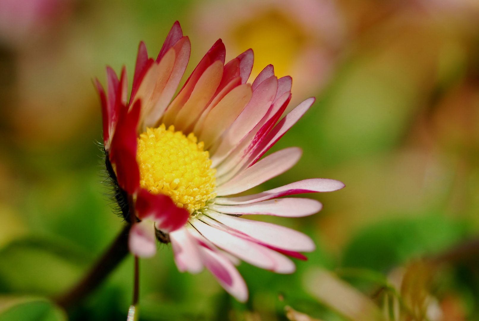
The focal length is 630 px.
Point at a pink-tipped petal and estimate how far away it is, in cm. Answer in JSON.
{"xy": [285, 190], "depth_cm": 4.8}
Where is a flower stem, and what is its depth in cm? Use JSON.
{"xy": [97, 271], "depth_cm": 5.5}
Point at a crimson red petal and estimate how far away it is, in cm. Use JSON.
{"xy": [126, 148], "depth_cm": 4.4}
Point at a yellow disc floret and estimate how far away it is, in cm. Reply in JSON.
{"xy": [175, 167], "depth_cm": 5.4}
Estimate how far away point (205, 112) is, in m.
0.06
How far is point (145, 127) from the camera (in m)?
0.06
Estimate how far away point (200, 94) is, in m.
0.05
